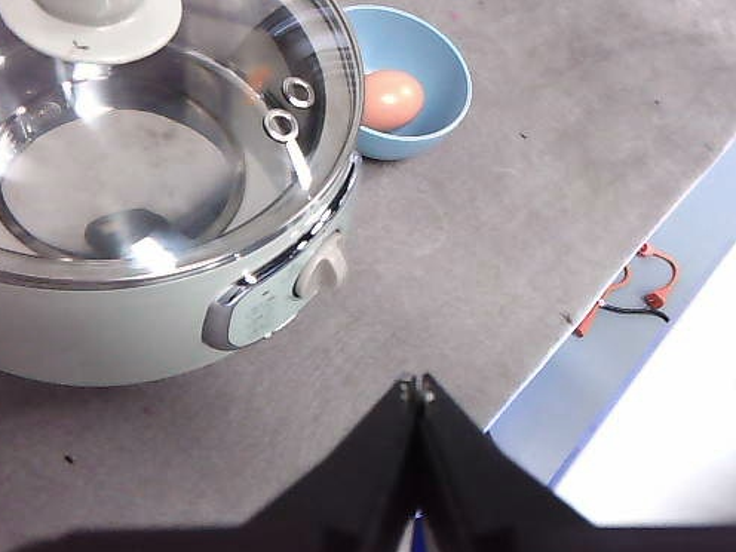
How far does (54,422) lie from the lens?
1.210 feet

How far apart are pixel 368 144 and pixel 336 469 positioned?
1.217 feet

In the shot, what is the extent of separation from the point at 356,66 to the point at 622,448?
35.1 cm

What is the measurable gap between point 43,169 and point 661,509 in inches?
17.91

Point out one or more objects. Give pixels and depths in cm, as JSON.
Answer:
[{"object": "lid", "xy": [138, 128], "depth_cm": 40.6}]

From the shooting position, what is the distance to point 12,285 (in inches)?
10.36

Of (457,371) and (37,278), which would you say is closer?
(37,278)

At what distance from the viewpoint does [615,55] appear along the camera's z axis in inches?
23.73

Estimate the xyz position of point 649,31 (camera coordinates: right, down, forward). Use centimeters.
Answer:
(27.1, -23.6, 63.0)

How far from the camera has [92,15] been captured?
27.1cm

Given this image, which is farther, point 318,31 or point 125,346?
point 318,31

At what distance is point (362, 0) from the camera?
56.3cm

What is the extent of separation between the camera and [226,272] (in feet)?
0.942

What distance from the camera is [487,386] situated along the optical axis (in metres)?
0.429

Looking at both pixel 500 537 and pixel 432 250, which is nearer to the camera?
pixel 500 537

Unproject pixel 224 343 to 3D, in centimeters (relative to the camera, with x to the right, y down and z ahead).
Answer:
(-6.7, 3.2, 32.6)

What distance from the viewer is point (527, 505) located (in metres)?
0.082

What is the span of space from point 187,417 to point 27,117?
188 mm
